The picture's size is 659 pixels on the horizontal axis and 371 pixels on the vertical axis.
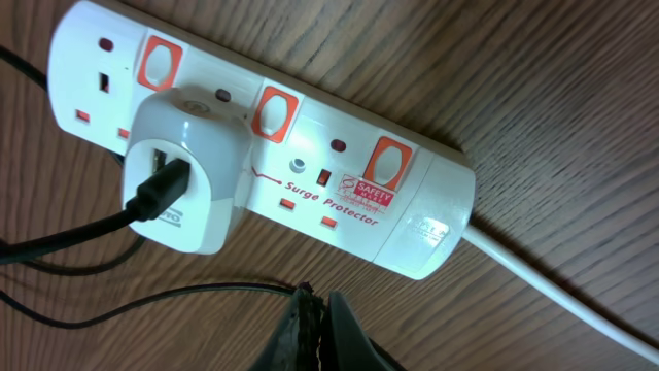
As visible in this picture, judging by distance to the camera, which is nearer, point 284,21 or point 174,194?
point 174,194

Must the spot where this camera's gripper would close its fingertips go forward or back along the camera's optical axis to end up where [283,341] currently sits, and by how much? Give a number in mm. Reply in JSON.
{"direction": "back", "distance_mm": 30}

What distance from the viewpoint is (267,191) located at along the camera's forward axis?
16.3 cm

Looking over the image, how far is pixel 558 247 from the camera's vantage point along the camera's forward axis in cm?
18.0

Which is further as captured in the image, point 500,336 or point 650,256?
point 500,336

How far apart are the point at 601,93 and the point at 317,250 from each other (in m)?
0.163

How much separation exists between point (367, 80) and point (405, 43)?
0.90 inches

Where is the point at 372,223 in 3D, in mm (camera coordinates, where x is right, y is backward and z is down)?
(22, -162, 19)

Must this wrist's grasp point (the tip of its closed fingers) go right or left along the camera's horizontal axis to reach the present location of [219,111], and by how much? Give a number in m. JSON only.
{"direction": "left", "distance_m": 0.042}

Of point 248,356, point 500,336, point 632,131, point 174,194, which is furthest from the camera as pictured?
point 248,356

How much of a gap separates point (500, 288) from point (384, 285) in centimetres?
6.9

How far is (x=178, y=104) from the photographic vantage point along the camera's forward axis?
0.124 m

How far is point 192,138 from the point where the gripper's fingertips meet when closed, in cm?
7.5

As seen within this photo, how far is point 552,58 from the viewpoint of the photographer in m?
0.139

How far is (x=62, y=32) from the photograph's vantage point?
0.146 m

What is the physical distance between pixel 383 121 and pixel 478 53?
4.9cm

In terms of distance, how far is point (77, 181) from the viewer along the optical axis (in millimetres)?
219

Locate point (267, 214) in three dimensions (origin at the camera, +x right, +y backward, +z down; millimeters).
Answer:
(-30, -171, 16)

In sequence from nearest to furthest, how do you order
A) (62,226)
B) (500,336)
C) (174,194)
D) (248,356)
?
1. (174,194)
2. (500,336)
3. (62,226)
4. (248,356)

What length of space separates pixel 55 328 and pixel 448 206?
1.212 ft

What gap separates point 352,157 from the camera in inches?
5.88

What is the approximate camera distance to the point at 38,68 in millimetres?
184

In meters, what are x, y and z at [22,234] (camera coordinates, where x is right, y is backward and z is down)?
(-0.234, -0.254, 0.039)

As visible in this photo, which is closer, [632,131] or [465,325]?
[632,131]

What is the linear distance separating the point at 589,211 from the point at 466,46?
10.7 cm

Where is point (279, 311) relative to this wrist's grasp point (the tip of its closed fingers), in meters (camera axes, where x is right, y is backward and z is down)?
(-0.034, -0.150, 0.059)

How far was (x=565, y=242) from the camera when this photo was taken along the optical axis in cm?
17.8
